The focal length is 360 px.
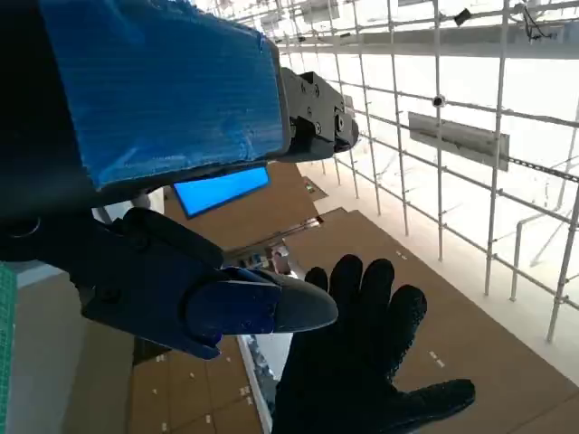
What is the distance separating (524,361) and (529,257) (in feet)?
2.992

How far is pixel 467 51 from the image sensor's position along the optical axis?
250.7cm

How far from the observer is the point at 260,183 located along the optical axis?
1.336 metres

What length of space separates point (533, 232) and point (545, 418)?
1.303 meters

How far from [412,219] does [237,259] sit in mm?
1850

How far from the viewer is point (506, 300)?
259.0cm

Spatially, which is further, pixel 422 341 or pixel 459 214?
pixel 459 214

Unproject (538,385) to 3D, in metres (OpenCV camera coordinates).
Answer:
(1.377, 0.916, 1.932)

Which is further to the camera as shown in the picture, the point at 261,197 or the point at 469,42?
the point at 261,197

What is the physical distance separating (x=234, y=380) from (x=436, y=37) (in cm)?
286.4

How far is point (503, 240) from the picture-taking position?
112.06 inches

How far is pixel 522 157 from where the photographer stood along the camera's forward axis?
2.512m

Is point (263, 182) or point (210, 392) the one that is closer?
point (263, 182)

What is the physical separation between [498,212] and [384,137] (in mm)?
1441

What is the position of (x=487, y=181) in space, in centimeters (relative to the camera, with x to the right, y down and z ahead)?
(159.8, -30.6, 283.3)

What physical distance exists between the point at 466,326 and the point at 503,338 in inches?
8.41

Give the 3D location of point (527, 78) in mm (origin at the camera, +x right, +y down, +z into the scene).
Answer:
(1555, -917, 2279)

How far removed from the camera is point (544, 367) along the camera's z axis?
2.010m

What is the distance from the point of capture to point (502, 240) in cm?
284.6

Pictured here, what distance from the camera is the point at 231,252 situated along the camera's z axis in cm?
355.0

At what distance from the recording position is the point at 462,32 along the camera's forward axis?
2489 mm

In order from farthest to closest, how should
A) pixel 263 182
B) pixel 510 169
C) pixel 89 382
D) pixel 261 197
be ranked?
pixel 261 197
pixel 510 169
pixel 89 382
pixel 263 182

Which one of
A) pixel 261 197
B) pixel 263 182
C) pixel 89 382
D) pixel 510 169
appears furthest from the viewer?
pixel 261 197
